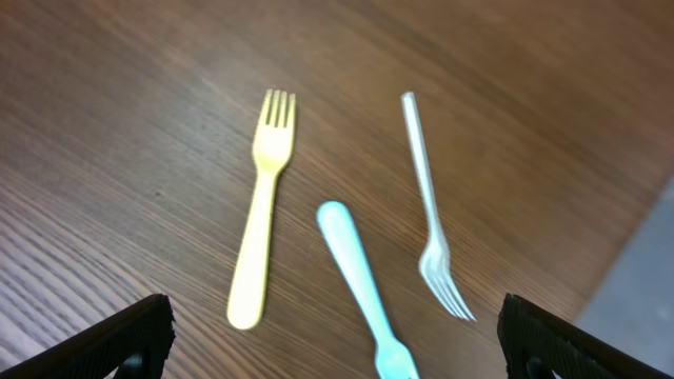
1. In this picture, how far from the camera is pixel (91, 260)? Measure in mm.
around 220 mm
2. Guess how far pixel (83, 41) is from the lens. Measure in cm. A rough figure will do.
around 23 cm
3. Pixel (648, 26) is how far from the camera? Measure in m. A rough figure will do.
around 0.29 m
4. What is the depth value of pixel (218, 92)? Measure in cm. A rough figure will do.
around 24 cm
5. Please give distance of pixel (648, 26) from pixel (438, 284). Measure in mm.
around 291 mm
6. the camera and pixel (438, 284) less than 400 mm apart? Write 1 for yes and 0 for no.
1
